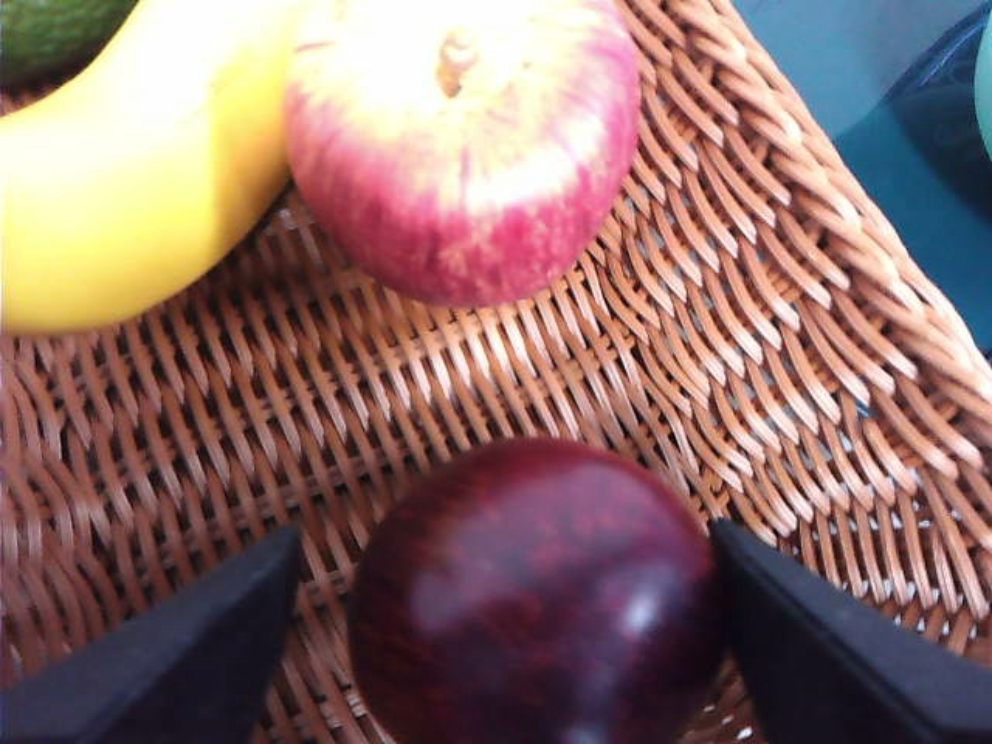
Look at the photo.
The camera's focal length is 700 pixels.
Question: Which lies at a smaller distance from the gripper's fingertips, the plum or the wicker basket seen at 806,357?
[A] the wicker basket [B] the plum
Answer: B

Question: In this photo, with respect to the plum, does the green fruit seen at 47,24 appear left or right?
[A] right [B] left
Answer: B

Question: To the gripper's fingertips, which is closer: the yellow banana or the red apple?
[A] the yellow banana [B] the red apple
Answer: B

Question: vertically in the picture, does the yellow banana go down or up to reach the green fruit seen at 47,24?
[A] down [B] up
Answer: B

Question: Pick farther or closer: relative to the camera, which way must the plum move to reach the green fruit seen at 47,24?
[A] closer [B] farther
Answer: B

